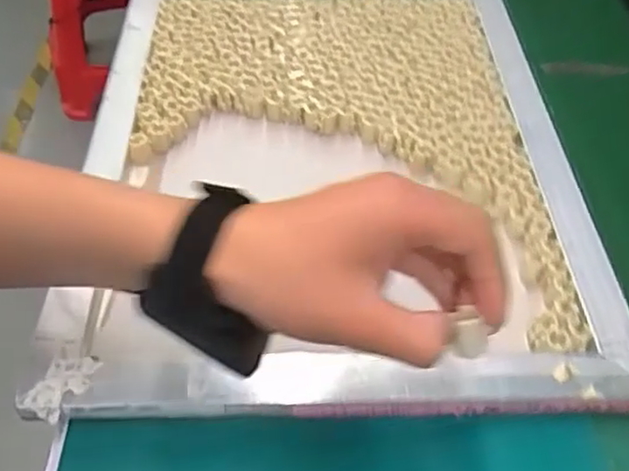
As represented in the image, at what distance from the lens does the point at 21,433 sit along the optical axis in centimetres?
126.2

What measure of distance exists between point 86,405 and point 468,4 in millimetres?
507

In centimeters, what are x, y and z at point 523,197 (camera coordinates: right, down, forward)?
(15.1, -2.8, 48.6)

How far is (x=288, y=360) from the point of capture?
0.398 metres

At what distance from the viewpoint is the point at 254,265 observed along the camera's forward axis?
287 mm

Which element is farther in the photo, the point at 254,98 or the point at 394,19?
the point at 394,19

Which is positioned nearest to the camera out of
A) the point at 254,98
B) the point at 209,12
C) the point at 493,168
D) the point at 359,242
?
the point at 359,242

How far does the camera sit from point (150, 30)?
0.626m

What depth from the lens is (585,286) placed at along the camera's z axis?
436 millimetres

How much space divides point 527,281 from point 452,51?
9.61 inches

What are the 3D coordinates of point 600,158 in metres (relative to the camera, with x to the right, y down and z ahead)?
(0.241, -0.065, 0.565)

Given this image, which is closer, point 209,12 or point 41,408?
point 41,408

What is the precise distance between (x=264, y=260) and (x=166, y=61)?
0.359m

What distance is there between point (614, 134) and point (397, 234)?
36.5 centimetres

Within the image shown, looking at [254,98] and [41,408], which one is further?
[254,98]

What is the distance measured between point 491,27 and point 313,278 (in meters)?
0.452

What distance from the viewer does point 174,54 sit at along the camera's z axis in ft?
1.950

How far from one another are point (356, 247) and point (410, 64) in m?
0.358

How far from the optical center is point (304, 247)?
28.4 cm

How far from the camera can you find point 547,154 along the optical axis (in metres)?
0.551

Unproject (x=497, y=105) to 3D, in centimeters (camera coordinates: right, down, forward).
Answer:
(15.1, -10.8, 55.3)

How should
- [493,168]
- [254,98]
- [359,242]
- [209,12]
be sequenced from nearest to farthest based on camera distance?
[359,242] < [493,168] < [254,98] < [209,12]

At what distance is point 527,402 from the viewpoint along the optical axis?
0.387 metres
